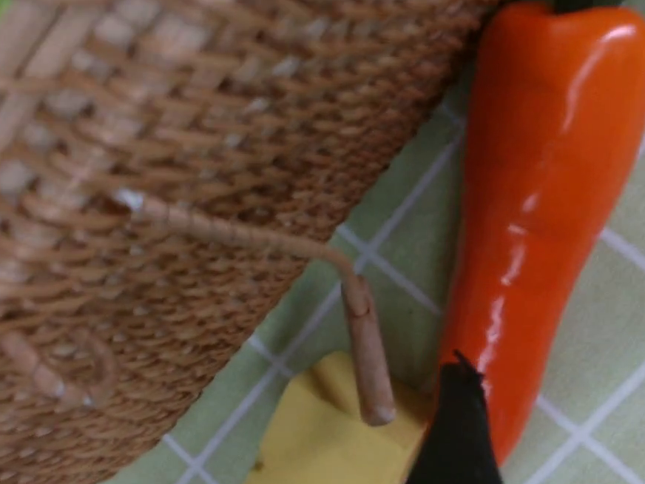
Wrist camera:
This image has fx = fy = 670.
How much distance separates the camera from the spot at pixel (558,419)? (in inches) ~6.7 inches
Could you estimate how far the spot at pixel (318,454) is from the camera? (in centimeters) ~16.4 centimeters
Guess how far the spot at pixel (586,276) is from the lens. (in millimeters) ~165 millimeters
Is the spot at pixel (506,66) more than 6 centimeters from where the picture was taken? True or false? True
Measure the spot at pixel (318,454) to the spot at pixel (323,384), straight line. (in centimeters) ~1.8 centimeters
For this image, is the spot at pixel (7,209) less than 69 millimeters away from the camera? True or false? False
